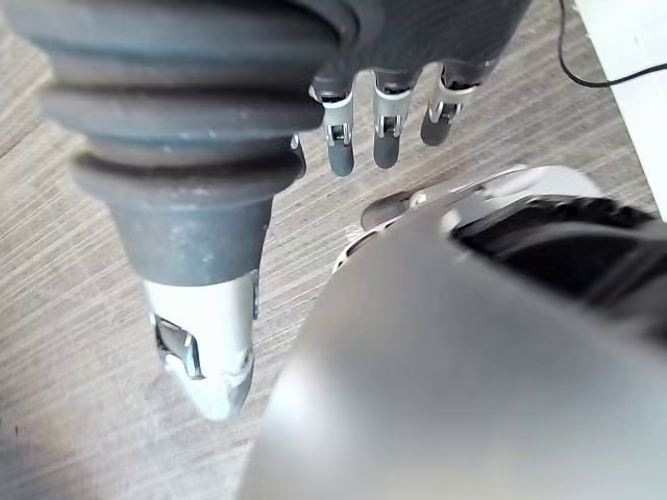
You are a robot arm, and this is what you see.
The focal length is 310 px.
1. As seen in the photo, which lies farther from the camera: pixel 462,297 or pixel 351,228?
pixel 351,228
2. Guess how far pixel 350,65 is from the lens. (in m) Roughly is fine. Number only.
0.07
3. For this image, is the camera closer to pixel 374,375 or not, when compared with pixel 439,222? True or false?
true
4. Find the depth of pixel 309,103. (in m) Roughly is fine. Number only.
0.05
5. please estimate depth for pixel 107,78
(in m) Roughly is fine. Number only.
0.04
